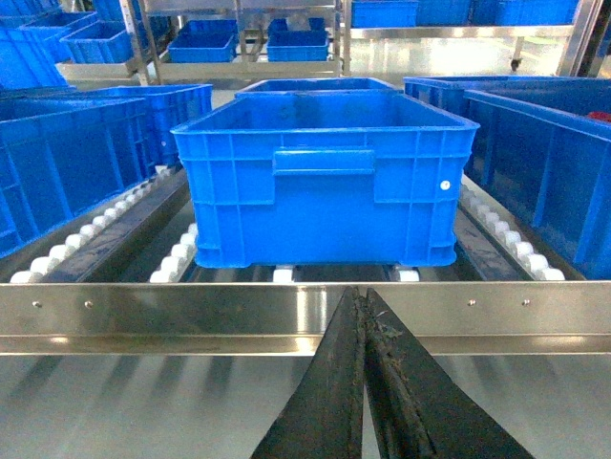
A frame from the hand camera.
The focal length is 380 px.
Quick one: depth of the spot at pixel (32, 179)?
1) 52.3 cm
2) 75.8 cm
1)
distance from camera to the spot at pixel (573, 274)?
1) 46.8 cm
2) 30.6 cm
1)
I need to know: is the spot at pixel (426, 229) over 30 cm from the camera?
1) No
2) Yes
2)
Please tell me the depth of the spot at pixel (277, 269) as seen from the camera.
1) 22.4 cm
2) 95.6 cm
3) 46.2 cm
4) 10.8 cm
3)
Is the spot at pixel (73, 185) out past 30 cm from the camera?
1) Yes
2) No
1)
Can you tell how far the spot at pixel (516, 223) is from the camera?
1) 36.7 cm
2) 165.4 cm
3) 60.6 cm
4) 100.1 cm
3)
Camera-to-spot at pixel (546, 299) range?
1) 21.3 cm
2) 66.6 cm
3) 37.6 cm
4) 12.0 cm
3)
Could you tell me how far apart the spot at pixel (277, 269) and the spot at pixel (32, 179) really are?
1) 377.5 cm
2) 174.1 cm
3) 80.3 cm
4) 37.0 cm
4)
